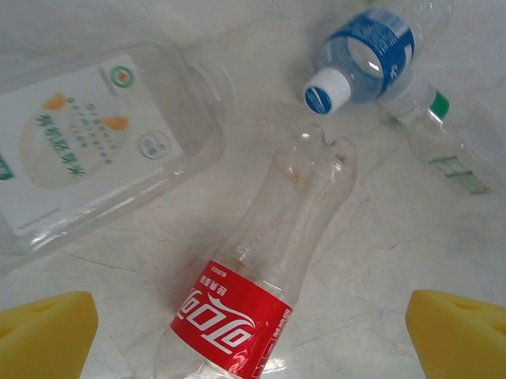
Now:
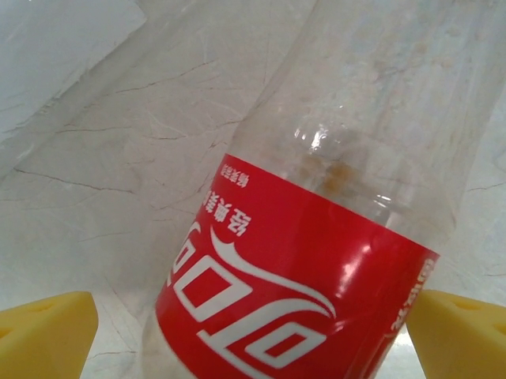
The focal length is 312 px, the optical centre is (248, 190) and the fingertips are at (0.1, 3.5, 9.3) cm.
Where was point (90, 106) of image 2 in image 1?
[117, 214]
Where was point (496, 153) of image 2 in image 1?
[314, 266]
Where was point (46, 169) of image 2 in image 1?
[73, 251]
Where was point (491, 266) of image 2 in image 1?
[306, 316]
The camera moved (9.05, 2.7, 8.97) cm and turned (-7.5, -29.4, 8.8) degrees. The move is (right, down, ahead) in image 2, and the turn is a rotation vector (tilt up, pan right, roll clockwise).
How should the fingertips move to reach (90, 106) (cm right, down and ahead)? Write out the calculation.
Same point in image 1: (117, 214)
Lens distortion: small
Without the rotation = (117, 214) rotated by (7.5, 29.4, -8.8) degrees = (286, 178)
Shift in x = 286 - 90 = 196 px
Pixels from centre = 286 - 248 = 38 px
Depth = (focal length × move right - pixels from centre × move ahead) / shift = (312 × 9.05 - 38 × 8.97) / 196 = (2823.6 - 340.86) / 196 = 2482.74 / 196 = 12.7 cm
Right of the camera = (x - centre x) × depth / focal length = (90 - 248) × 12.7 / 312 = -6.4 cm
Down from the camera = (y - centre y) × depth / focal length = (106 - 190) × 12.7 / 312 = -3.4 cm
From the fingertips = (right, down, depth) - fingertips = (-6.4, -3.4, 12.7) - (0.1, 3.5, 9.3) = (-6.5, -6.9, 3.4) cm
Between the fingers? no
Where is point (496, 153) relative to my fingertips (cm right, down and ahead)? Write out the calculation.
Same point in image 1: (314, 266)
Lens distortion: small
Without the rotation = (314, 266) rotated by (7.5, 29.4, -8.8) degrees = (530, 211)
Shift in y = 211 - 153 = 58 px
Pixels from centre = 211 - 190 = 21 px
Depth = (focal length × move down - pixels from centre × move ahead) / shift = (312 × 2.7 - 21 × 8.97) / 58 = (842.4 - 188.37) / 58 = 654.03 / 58 = 11.3 cm
Right of the camera = (x - centre x) × depth / focal length = (496 - 248) × 11.3 / 312 = 9.0 cm
Down from the camera = (y - centre y) × depth / focal length = (153 - 190) × 11.3 / 312 = -1.3 cm
From the fingertips = (right, down, depth) - fingertips = (9.0, -1.3, 11.3) - (0.1, 3.5, 9.3) = (8.9, -4.8, 2.0) cm
Between the fingers? no
